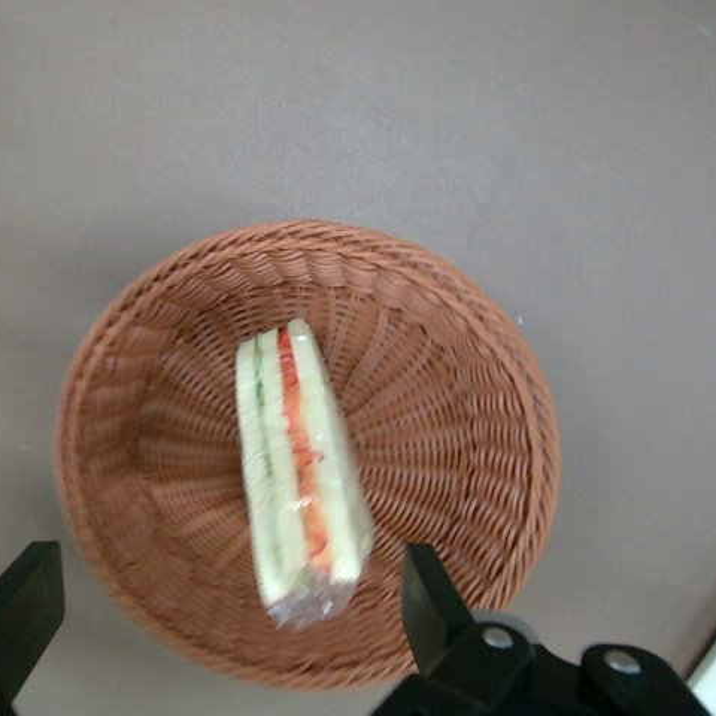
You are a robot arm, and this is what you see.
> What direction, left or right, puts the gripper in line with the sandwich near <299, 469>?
right
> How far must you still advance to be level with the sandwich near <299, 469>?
124 mm
